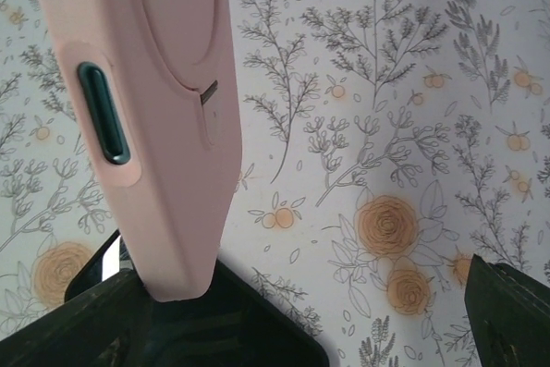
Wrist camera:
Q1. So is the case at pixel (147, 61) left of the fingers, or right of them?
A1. Left.

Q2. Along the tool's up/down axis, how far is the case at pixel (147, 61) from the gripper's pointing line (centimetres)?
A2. 5.5 cm up.

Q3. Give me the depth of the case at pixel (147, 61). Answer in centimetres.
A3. Approximately 7.3 cm.

